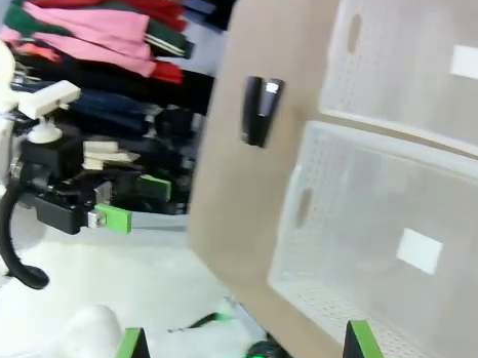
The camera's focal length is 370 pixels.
the smaller basket at 343,87 depth value = 401 mm.
sensor-to-black stapler distance = 600 mm.
the black stapler longest dimension = 116 mm.
